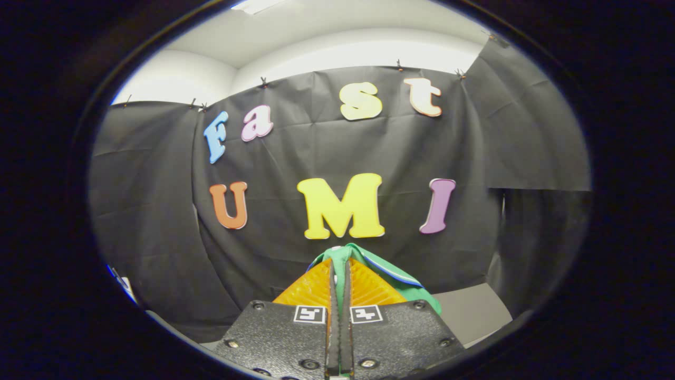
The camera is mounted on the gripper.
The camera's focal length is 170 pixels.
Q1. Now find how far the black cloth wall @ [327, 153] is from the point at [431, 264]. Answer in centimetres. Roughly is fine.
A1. about 79 centimeters

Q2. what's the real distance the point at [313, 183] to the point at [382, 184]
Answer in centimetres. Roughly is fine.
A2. about 29 centimeters

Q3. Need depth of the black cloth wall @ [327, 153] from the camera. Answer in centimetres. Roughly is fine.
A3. about 71 centimeters

